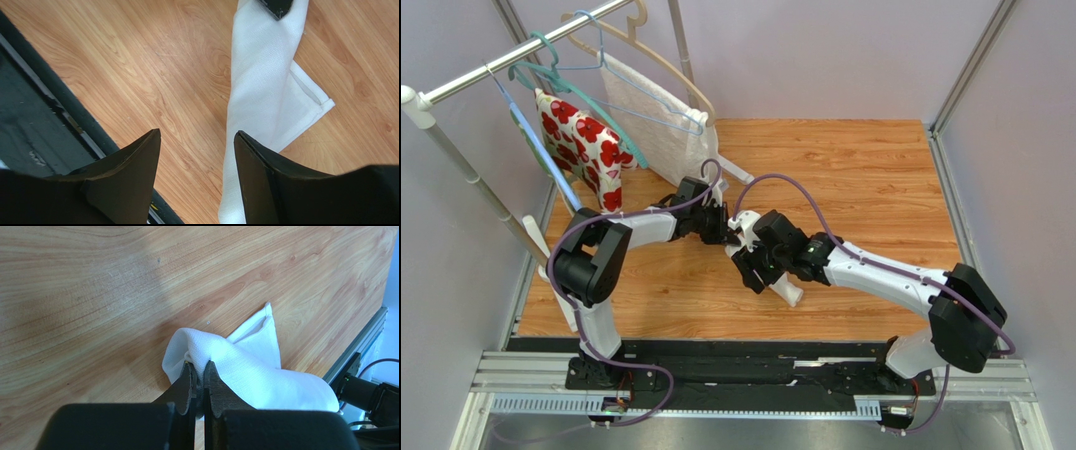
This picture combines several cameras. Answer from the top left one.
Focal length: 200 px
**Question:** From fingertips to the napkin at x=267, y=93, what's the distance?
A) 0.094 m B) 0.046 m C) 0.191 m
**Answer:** A

